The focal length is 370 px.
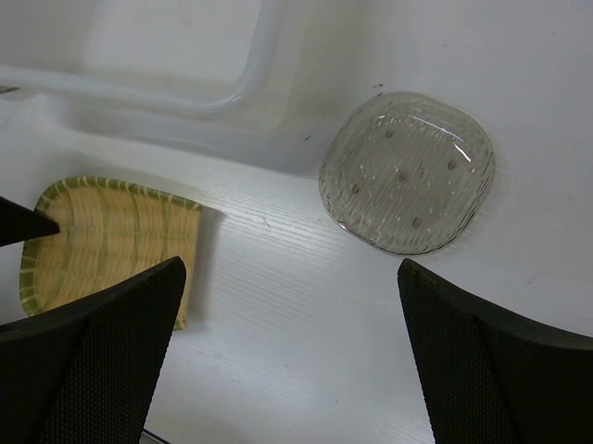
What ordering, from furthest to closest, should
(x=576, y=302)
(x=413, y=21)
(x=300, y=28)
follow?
(x=300, y=28) → (x=413, y=21) → (x=576, y=302)

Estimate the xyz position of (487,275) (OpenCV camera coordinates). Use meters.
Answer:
(0.157, 0.048, 0.310)

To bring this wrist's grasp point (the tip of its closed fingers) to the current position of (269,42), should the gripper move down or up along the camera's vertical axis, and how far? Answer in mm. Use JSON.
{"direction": "up", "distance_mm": 145}

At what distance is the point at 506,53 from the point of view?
0.333 m

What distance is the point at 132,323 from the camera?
0.104 metres

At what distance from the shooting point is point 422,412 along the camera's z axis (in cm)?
30.8

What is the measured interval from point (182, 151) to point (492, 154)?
0.322 meters

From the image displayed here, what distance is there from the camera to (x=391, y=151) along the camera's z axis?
1.139ft

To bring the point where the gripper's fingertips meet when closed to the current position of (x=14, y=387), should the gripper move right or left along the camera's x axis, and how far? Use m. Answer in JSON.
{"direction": "left", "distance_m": 0.045}

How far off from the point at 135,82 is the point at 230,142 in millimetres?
162

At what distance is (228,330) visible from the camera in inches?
14.45

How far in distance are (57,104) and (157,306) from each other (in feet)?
1.613

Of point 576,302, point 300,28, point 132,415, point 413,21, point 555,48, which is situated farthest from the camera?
point 300,28

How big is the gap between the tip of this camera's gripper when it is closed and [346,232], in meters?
0.206

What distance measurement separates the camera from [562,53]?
320 millimetres

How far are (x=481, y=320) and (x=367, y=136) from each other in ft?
0.958

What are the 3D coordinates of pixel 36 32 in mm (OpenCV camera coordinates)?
(-383, -267, 513)

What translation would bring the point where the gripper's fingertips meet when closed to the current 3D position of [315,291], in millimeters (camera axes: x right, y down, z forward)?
(16, 50, 200)

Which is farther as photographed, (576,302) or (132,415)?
(576,302)

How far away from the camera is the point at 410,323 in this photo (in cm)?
13.1

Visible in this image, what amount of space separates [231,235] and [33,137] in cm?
33.1

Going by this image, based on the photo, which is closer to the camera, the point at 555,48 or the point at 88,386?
the point at 88,386

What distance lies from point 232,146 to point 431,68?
0.716ft

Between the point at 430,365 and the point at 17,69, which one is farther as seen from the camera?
the point at 17,69

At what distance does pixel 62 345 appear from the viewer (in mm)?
75

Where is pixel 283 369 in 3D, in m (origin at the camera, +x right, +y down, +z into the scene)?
(-0.020, 0.144, 0.346)

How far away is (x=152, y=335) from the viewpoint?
0.386ft
